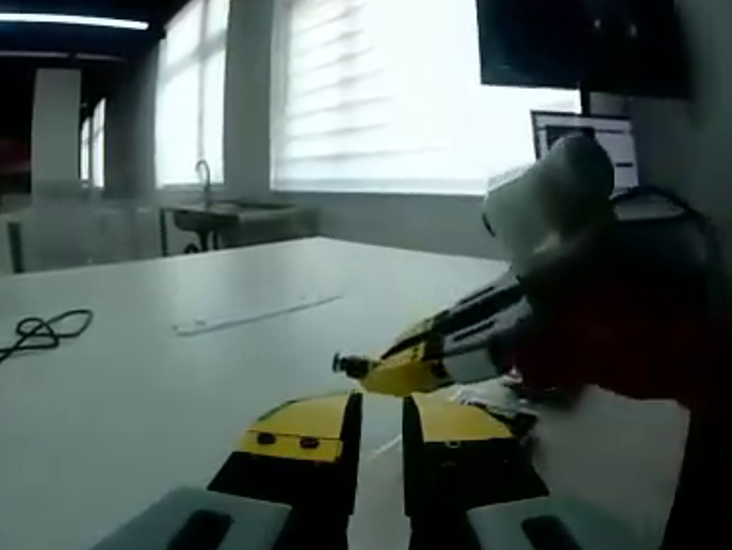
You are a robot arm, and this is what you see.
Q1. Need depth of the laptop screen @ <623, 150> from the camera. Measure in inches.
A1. 43.3 in or so.

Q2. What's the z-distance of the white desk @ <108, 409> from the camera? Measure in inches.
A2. I'd say 15.1 in.

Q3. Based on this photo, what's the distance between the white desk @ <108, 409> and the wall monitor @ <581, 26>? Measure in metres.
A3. Somewhere around 1.398 m.

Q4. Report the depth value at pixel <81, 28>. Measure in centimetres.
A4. About 330.9 cm from the camera.

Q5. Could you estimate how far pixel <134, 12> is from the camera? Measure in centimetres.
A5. 354.6 cm from the camera.

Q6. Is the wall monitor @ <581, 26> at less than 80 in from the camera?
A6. Yes

